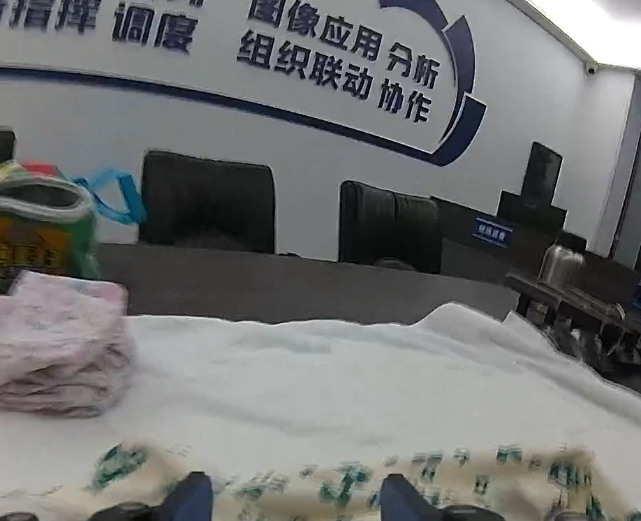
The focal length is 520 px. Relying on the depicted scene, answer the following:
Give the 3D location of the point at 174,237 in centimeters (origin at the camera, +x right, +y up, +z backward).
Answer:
(-46.3, 8.4, -162.7)

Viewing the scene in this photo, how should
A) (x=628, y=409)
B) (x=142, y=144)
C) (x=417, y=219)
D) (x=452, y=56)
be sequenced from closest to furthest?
(x=628, y=409) < (x=417, y=219) < (x=142, y=144) < (x=452, y=56)

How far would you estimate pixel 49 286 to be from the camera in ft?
1.42

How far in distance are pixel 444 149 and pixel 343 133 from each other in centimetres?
90.7

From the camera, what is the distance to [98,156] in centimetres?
233.2

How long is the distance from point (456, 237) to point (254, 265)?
2538 millimetres

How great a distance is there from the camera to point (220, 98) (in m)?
2.64

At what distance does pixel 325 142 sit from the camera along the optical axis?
3.08 metres

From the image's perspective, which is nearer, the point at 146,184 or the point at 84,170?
the point at 146,184

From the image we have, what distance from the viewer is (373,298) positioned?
0.98 m

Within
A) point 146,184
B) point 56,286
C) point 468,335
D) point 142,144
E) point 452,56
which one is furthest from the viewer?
point 452,56

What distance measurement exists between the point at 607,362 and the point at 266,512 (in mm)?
935

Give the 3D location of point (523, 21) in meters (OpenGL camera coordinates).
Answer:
(1.662, 2.054, -3.780)

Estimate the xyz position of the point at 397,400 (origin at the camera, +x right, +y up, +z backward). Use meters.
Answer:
(0.084, -0.148, -0.539)

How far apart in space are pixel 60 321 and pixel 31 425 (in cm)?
9.1

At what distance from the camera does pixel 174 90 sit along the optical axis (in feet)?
8.18

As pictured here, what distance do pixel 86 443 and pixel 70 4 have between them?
2444 mm

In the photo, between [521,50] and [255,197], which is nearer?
[255,197]

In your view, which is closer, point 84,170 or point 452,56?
point 84,170

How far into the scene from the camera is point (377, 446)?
0.43 metres

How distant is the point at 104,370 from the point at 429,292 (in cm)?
90.8

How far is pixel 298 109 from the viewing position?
2.93 meters

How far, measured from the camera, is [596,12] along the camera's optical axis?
12.207 ft
